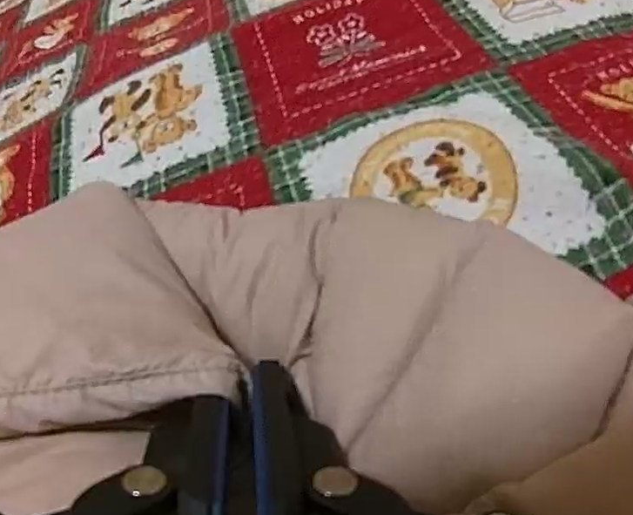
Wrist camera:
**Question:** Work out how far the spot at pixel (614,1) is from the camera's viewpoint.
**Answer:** approximately 7.6 inches

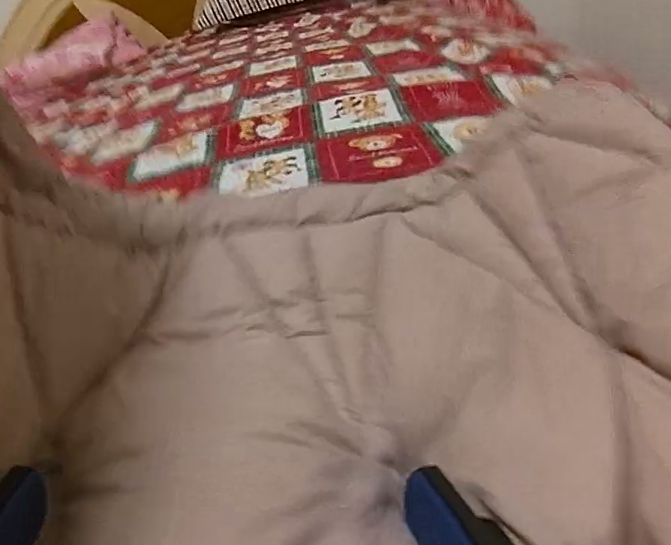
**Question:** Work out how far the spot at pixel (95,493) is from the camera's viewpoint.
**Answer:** approximately 4.7 inches

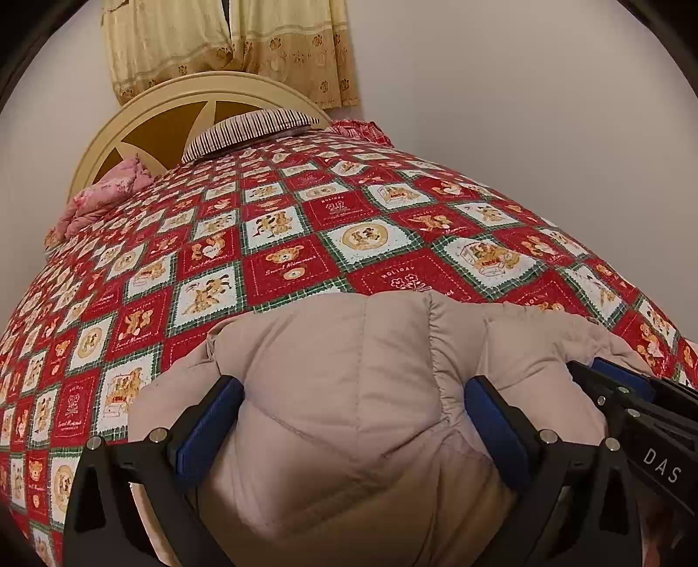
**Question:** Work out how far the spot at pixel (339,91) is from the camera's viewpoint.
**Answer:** approximately 49.3 inches

